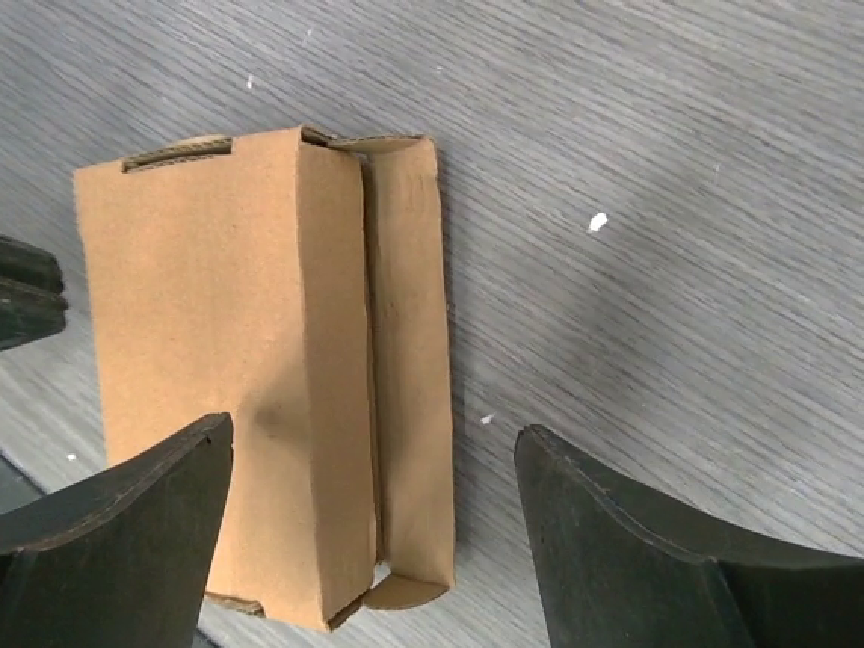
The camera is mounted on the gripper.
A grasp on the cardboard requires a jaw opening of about 10.5cm.
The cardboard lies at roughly 14.9cm from the camera.
